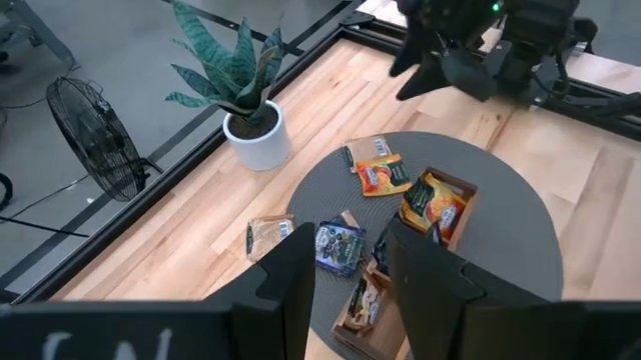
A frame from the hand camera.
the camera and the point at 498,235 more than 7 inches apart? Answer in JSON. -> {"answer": true}
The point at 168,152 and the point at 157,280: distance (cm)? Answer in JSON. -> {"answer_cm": 146.4}
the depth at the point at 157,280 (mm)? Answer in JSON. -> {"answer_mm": 453}
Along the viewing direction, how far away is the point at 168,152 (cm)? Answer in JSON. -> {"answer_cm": 175.2}
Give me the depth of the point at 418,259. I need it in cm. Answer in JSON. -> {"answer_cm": 7.8}
